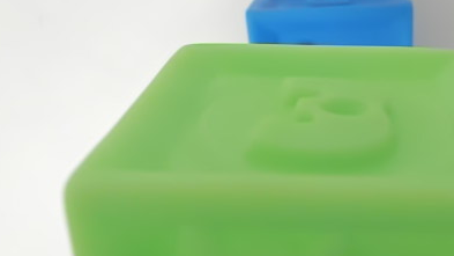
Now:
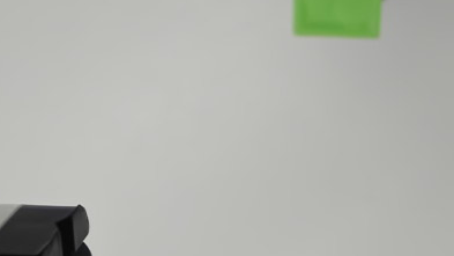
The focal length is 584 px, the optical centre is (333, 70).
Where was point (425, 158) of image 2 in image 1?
out of view
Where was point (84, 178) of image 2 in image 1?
out of view
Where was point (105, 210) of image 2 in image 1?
out of view
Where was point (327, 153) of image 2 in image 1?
out of view
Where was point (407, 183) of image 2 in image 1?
out of view
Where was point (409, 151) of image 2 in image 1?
out of view
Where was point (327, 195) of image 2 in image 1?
out of view
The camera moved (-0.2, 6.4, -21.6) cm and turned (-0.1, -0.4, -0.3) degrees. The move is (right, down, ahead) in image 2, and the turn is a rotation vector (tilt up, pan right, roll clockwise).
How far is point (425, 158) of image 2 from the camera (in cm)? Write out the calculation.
In image 1: out of view, so can't triangulate
Estimated depth ≈ 50.1 cm
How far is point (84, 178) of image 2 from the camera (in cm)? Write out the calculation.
In image 1: out of view, so can't triangulate
Estimated depth ≈ 50.9 cm
